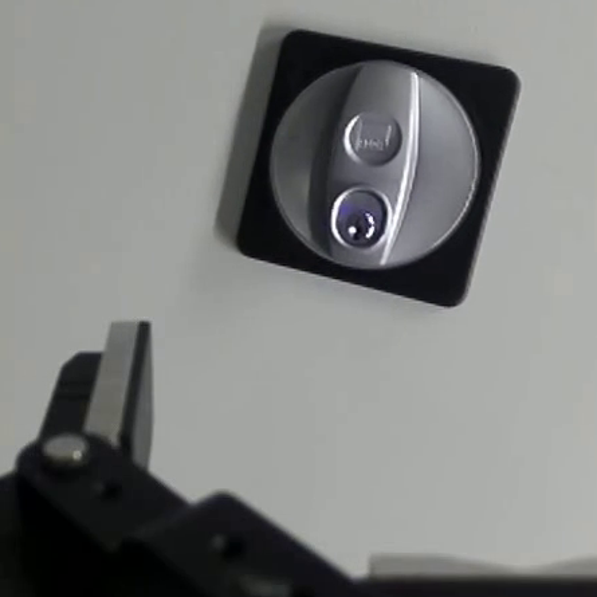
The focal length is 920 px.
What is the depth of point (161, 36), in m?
0.356
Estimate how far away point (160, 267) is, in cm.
35.9
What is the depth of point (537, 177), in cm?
32.4
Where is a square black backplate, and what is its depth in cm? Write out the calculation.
Pixel: (428, 279)
Opposite edges: (346, 280), (404, 50)
Size in pixels = sqrt((404 - 346)**2 + (280 - 50)**2) = 237 px
Physical size ~ 8.6 cm
Distance from the camera = focal length * physical size / size in pixels = 920 * 8.6 / 237 = 33.4 cm
